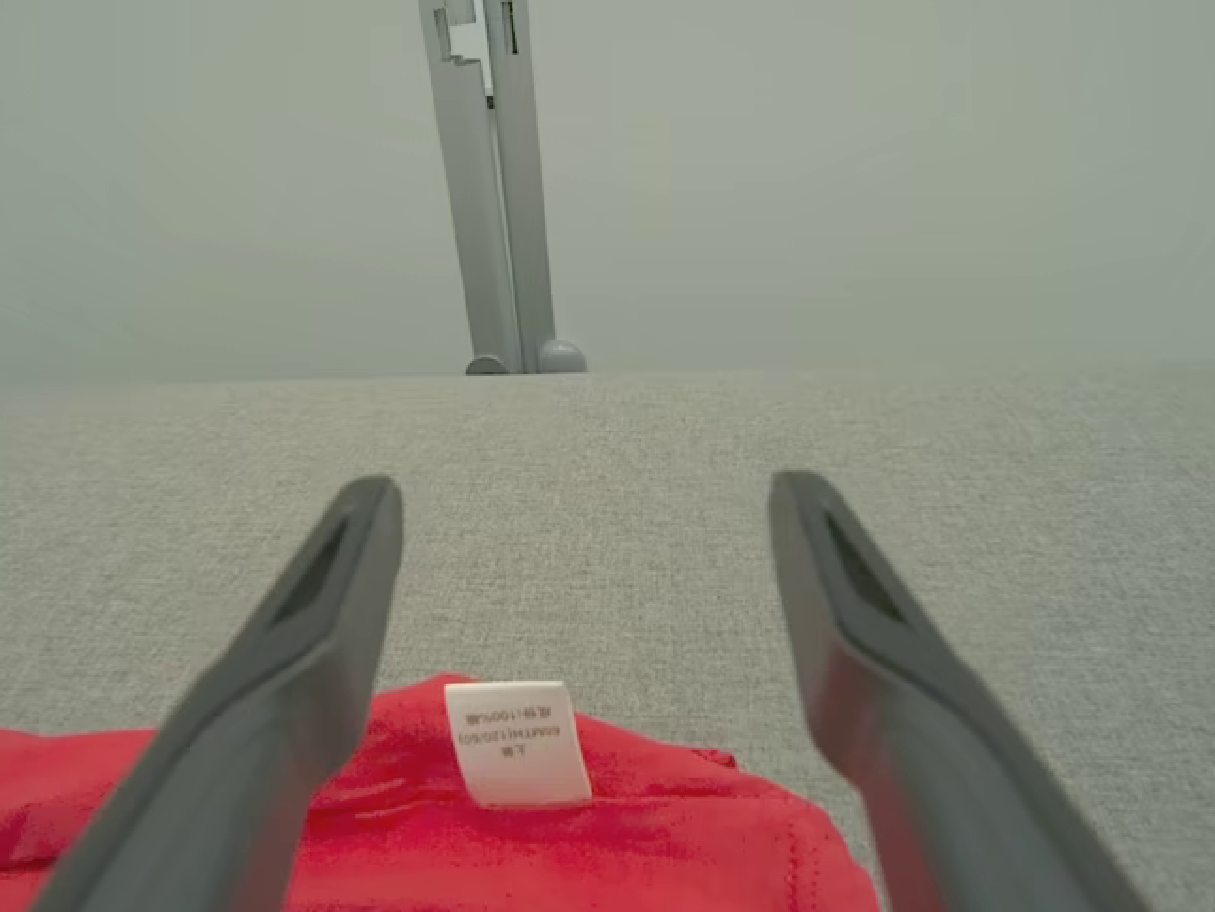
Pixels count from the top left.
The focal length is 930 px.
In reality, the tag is 2.7 cm wide.
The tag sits 19.5 cm from the camera.
